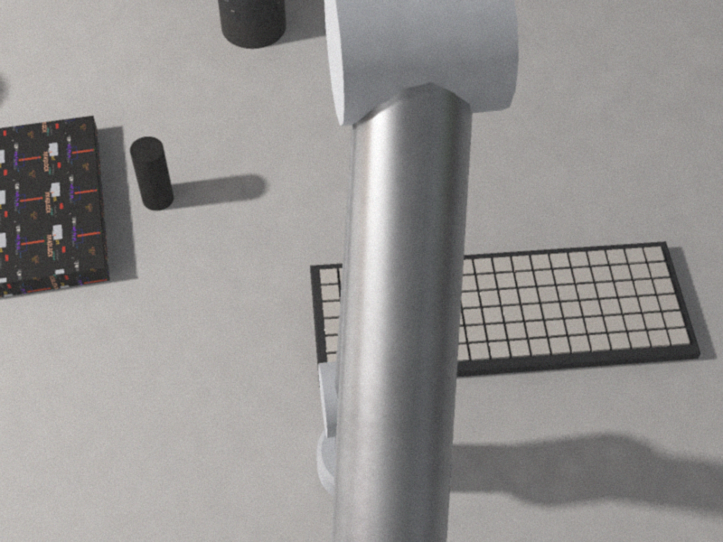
[request] What's the camera's distance to the spot at pixel (77, 207)? Use inches. Digits only.
[reply] 42.3
[request] What's the camera's distance to the keyboard @ (550, 310)? Use inches. Digits only.
[reply] 40.3
[request] What's the camera's distance to the cylinder @ (152, 172)? Use inches. Digits only.
[reply] 41.5
[request] What's the camera's distance to the spot at pixel (702, 411)? Use inches. Digits only.
[reply] 38.7
[request] What's the camera's distance to the spot at pixel (12, 215)? Use inches. Digits only.
[reply] 42.0
[request] What's the camera's distance to the spot at pixel (465, 72)? Use inches. Digits only.
[reply] 15.0
[request] I'm checking: the spot at pixel (51, 252) further than 70 inches from the camera? (Y/N)
[reply] N.
